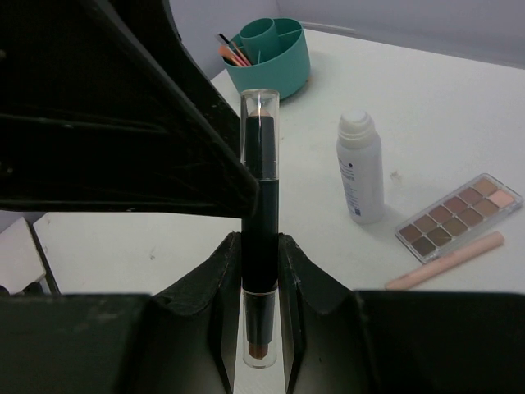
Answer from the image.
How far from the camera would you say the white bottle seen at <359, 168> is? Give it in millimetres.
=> 316 mm
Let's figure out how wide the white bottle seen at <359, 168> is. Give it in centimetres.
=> 4.2 cm
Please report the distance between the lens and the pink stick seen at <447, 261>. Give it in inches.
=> 13.0 in
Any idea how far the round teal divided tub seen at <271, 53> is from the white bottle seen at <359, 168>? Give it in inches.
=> 12.8 in
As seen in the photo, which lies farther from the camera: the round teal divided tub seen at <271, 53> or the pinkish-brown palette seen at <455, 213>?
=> the round teal divided tub
